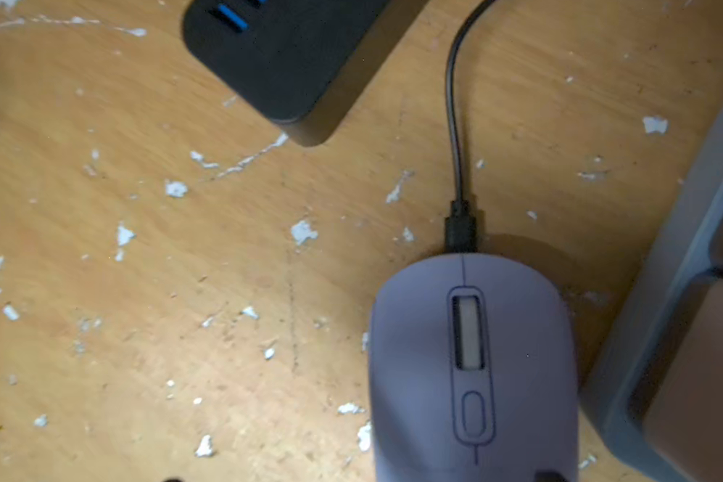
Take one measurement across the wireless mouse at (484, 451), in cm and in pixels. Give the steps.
Real size ~ 5.2 cm
Opposite edges: (375, 456), (576, 447)
Size in pixels = sqrt((576 - 375)**2 + (456 - 447)**2) = 201 px
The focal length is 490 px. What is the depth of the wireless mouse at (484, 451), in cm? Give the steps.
Distance = focal length * real size / size in pixels = 490 * 5.2 / 201 = 12.7 cm
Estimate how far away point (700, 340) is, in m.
0.108
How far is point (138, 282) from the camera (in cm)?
17.8
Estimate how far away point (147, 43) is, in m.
0.180
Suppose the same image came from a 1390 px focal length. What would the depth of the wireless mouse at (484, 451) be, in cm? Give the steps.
Distance = focal length * real size / size in pixels = 1390 * 5.2 / 201 = 36.0 cm
